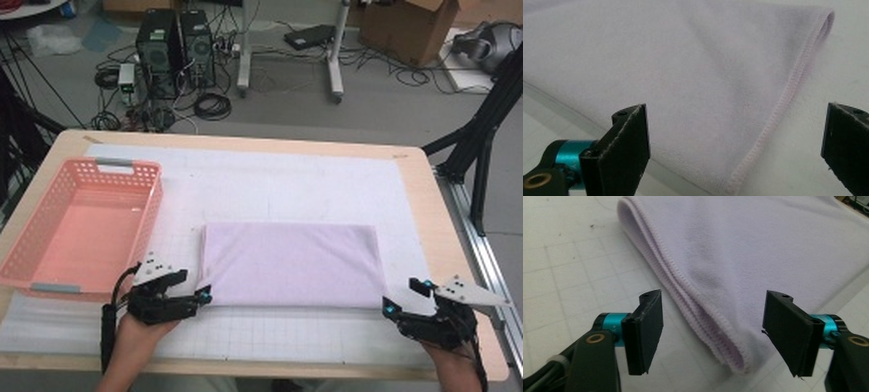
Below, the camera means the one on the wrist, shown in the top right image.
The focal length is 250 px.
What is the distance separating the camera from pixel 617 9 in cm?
31.1

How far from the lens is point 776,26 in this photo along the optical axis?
239 millimetres

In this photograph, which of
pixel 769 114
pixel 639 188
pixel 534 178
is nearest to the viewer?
pixel 534 178

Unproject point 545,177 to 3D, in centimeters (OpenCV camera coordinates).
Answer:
(-3.8, 2.0, 6.5)

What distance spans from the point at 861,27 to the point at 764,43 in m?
0.09

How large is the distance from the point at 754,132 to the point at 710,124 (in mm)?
31

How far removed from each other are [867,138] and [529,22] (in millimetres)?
361

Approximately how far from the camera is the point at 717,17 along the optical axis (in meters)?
0.27

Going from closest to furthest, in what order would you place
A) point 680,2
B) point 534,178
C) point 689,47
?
1. point 534,178
2. point 689,47
3. point 680,2

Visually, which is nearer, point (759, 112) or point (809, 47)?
point (759, 112)

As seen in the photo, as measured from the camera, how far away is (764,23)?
9.67 inches

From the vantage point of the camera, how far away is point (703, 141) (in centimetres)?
16.6

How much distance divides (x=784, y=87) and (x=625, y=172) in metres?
0.14

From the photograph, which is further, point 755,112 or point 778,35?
point 778,35

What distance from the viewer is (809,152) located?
149 mm

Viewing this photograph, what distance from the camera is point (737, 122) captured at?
173mm

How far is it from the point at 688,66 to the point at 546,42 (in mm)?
167

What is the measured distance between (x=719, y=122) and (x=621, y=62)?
0.388 feet

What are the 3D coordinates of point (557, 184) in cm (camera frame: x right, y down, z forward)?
(-3.3, 2.1, 6.1)

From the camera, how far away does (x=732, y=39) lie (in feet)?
0.79

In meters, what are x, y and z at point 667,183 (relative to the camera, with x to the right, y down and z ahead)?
(-0.017, 0.051, 0.148)

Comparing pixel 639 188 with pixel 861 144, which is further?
pixel 639 188

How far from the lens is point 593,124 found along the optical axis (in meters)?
0.19
